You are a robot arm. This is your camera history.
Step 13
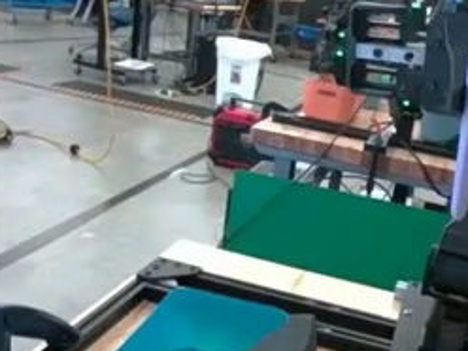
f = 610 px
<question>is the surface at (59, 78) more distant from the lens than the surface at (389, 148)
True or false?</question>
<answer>true</answer>
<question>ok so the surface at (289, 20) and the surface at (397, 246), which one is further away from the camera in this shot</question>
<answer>the surface at (289, 20)</answer>
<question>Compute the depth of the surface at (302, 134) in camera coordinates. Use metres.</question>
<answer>1.77 meters</answer>
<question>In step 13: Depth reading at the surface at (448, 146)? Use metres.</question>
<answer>1.73 meters</answer>
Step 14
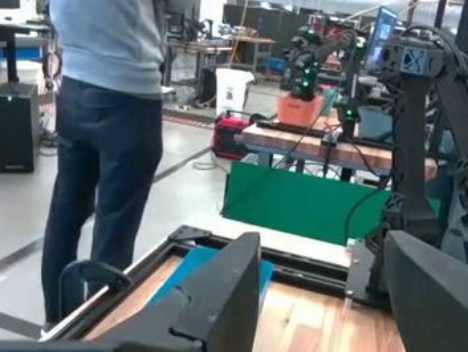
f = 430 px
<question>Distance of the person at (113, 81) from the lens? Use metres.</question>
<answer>1.26 meters</answer>
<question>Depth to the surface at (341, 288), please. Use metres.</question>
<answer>0.68 meters</answer>
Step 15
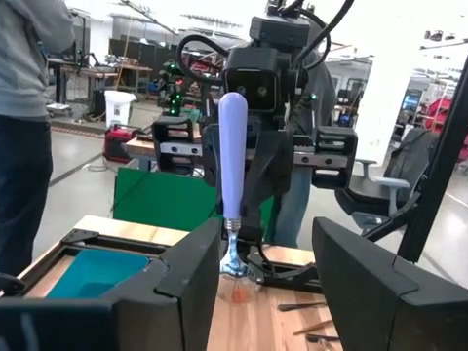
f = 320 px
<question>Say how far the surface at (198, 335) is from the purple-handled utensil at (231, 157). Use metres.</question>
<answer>0.15 meters</answer>
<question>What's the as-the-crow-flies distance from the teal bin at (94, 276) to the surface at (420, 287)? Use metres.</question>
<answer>0.64 meters</answer>
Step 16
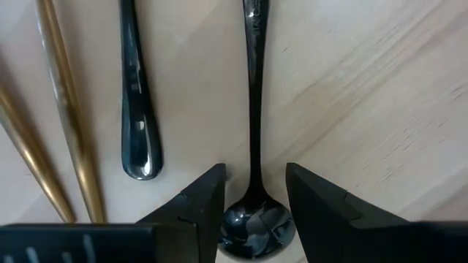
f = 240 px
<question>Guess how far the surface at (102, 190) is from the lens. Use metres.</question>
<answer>0.10 meters</answer>
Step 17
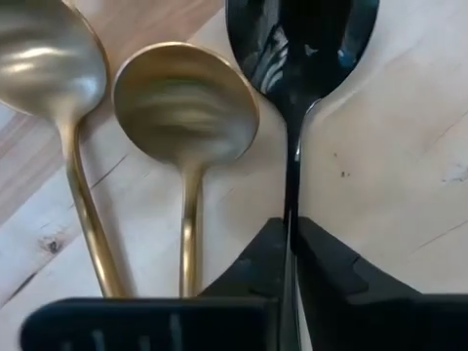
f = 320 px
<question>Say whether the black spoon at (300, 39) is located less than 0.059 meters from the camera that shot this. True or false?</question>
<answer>false</answer>
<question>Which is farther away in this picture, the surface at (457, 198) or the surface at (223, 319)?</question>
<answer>the surface at (457, 198)</answer>
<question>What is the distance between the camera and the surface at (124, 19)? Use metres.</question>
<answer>0.09 meters</answer>
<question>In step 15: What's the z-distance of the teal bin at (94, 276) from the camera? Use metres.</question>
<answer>0.60 meters</answer>
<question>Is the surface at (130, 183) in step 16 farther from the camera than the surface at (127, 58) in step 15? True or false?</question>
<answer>false</answer>
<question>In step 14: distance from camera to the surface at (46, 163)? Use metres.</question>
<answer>3.78 meters</answer>
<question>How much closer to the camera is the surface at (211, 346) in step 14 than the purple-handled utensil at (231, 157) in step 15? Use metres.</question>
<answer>0.16 meters</answer>
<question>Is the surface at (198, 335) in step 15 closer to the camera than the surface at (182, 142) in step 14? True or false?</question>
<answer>true</answer>
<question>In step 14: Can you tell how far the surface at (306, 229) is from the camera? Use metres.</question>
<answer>1.70 meters</answer>
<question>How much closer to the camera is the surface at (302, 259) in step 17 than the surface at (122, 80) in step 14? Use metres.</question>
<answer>1.17 meters</answer>
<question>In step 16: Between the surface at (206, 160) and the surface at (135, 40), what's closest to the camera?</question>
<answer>the surface at (135, 40)</answer>
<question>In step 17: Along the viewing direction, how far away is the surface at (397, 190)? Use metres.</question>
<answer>0.10 meters</answer>
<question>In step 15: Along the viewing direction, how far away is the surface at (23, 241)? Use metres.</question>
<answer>1.22 meters</answer>
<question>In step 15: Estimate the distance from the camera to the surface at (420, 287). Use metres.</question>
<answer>0.06 meters</answer>
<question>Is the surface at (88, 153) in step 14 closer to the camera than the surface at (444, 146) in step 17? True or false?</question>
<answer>false</answer>
